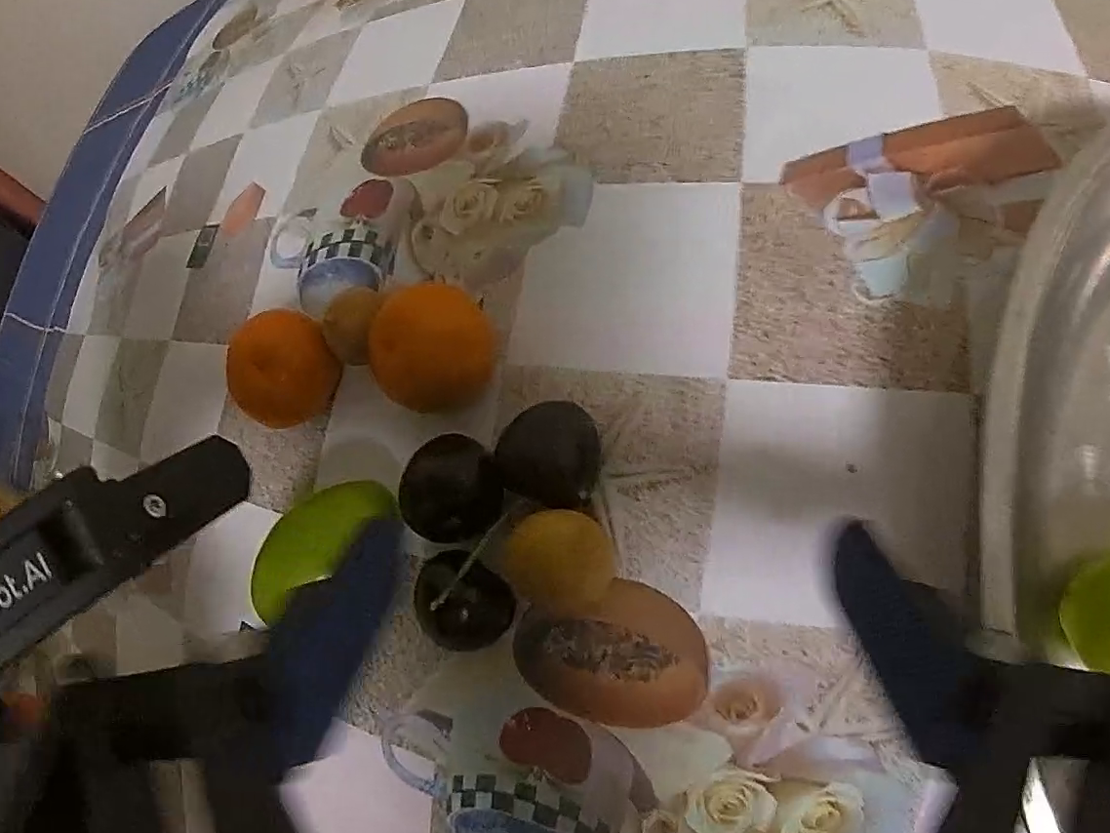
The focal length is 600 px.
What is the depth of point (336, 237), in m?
0.21
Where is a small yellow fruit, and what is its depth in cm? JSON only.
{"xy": [561, 562], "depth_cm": 13.1}
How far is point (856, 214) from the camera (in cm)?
15.7
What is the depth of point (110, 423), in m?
0.24
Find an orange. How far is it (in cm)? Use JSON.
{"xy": [284, 373], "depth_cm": 16.7}
